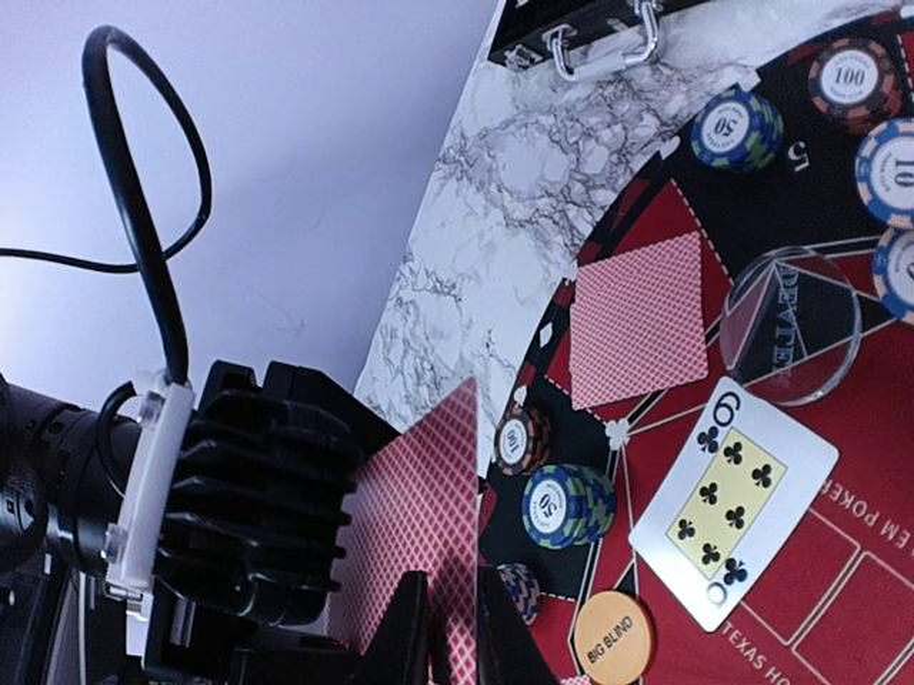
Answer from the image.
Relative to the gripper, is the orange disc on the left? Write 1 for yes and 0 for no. 0
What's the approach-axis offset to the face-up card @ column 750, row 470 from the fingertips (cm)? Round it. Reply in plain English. Moving straight along its axis, the tool tip reaches the level of the face-up card @ column 750, row 470 after 6 cm.
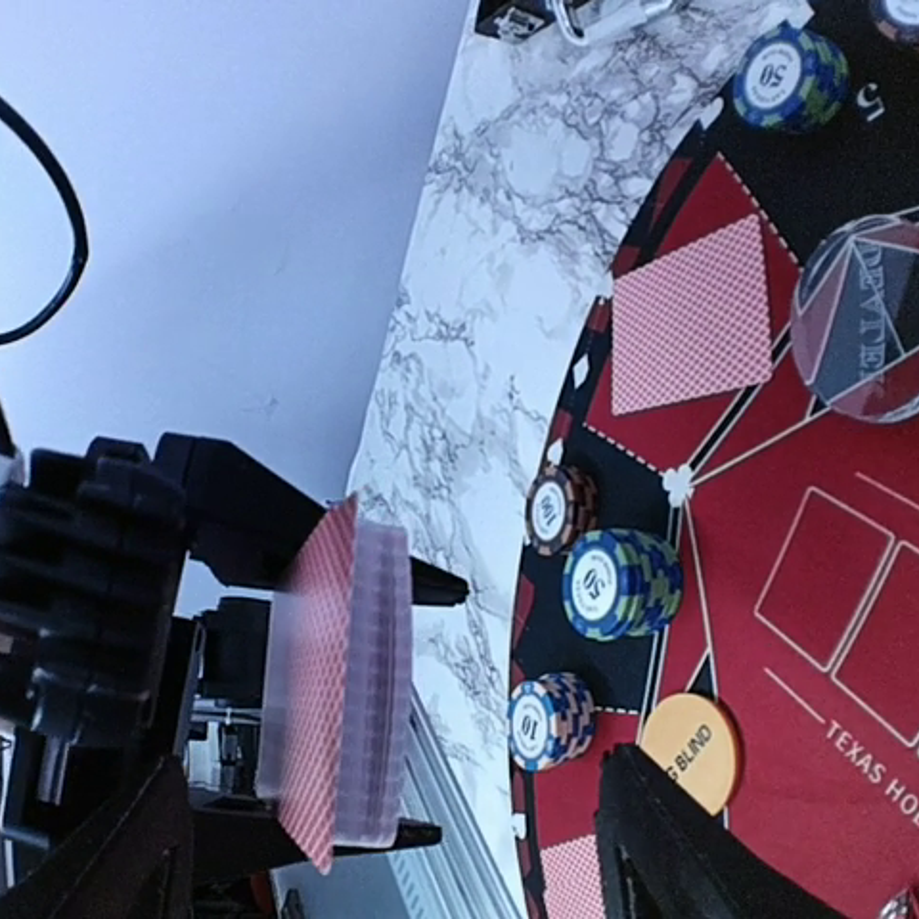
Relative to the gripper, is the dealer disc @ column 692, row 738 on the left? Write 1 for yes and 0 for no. 0
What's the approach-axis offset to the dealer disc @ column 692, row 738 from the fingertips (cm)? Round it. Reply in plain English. Moving straight along its axis, the tool tip reaches the level of the dealer disc @ column 692, row 738 after 7 cm.
